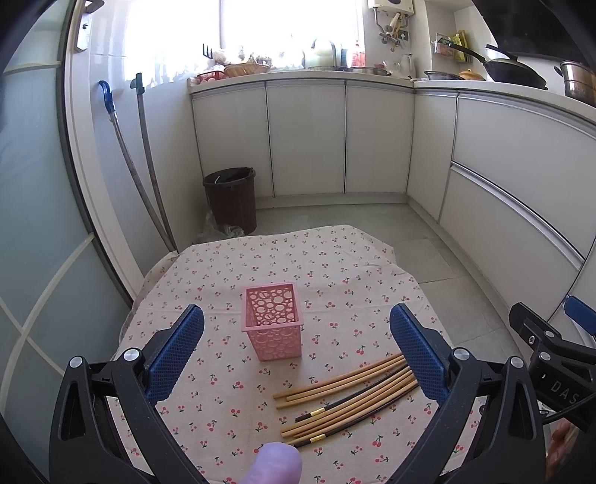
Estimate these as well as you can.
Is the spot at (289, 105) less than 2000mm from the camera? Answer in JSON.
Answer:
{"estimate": true}
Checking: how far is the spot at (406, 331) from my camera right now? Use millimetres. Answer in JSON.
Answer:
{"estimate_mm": 89}
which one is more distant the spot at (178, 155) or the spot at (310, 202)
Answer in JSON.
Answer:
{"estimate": "spot at (310, 202)"}
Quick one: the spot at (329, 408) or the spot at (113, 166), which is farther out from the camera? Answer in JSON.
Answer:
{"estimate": "spot at (113, 166)"}
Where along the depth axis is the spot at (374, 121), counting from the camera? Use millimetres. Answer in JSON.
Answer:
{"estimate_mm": 1052}
